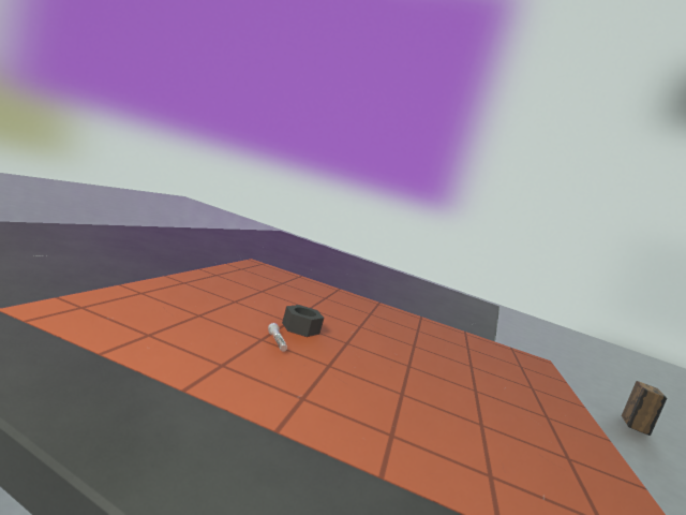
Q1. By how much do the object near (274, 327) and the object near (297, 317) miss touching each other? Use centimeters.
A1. 1.4

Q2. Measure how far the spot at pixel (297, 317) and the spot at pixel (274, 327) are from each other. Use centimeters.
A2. 2.5

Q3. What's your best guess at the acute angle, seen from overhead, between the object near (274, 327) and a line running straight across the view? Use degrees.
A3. 67

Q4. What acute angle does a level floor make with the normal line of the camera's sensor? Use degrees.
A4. 9

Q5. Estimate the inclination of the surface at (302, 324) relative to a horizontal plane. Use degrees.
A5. 89

